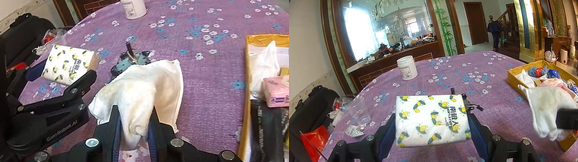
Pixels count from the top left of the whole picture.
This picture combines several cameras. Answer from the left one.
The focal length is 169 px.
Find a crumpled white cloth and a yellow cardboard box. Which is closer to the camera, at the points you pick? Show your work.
Crumpled white cloth: pixel (144, 91), depth ≈ 11.5 cm
Yellow cardboard box: pixel (247, 74), depth ≈ 21.1 cm
Compare the depths: 11.5 < 21.1
Closer to the camera: crumpled white cloth
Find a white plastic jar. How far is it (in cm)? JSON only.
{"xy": [132, 3], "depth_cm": 59.8}
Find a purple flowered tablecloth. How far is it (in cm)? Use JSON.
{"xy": [202, 52], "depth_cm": 34.5}
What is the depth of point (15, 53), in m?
1.174
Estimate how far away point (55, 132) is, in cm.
13.1
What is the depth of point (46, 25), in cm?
149.6
